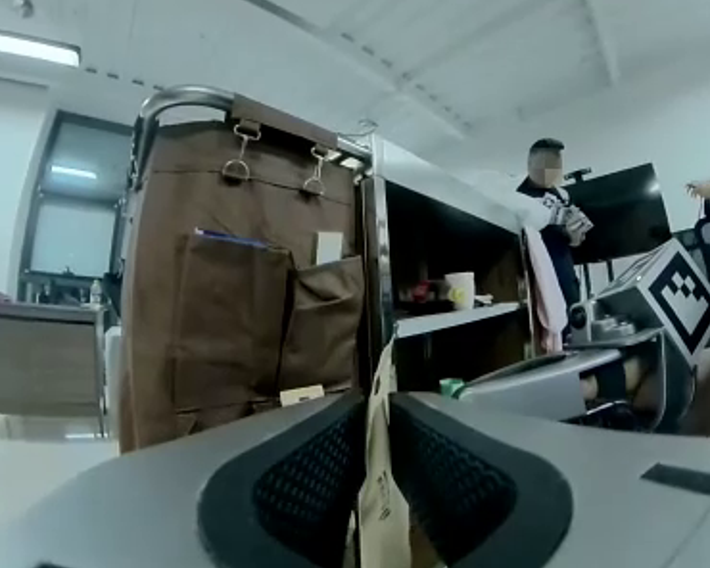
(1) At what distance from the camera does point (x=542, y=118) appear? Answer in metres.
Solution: 2.88 m.
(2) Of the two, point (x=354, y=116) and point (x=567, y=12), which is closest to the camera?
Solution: Point (x=567, y=12).
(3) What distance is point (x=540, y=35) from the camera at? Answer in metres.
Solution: 1.82 m.
